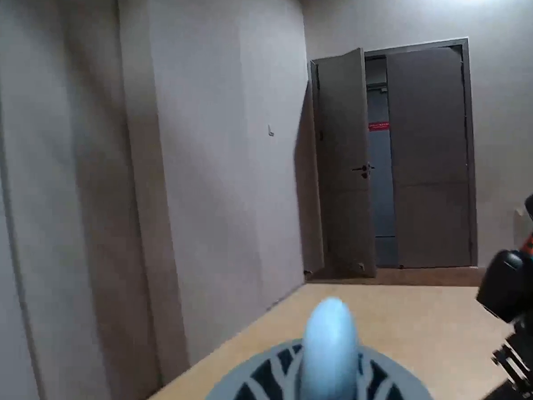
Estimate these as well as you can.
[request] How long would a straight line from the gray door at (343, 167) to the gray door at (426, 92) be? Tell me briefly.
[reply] roughly 110.6 centimeters
